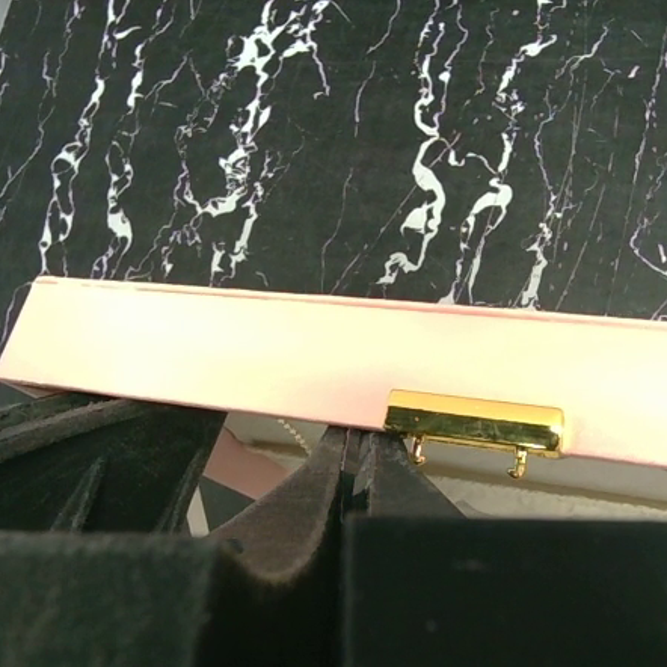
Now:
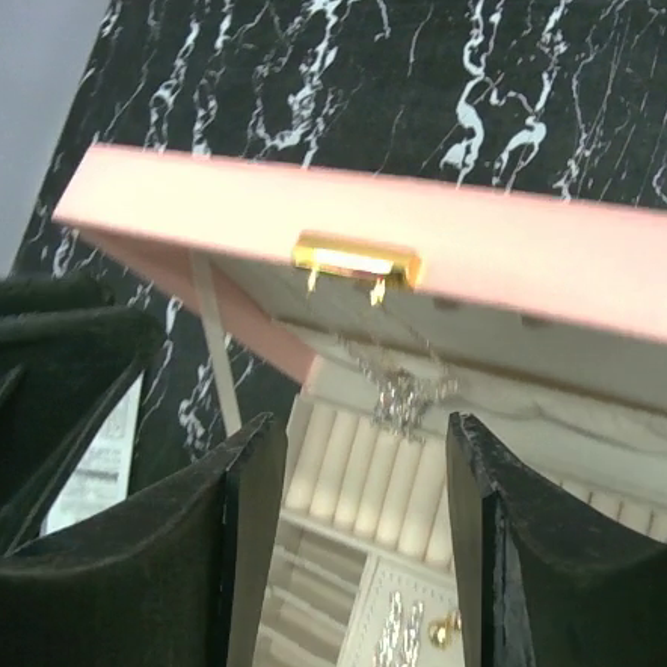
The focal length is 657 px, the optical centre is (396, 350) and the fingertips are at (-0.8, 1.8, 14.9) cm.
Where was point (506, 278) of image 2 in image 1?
[663, 433]
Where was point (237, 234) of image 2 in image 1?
[287, 394]
